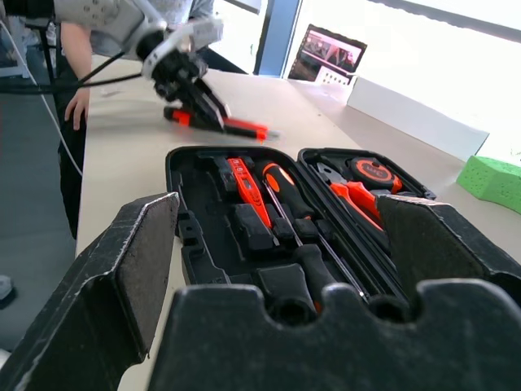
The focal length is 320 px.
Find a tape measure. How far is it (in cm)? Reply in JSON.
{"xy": [368, 170], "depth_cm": 37.2}
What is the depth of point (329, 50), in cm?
95.0
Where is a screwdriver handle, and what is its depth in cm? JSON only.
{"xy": [278, 178], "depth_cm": 31.5}
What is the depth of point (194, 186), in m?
0.299
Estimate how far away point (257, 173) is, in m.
0.331
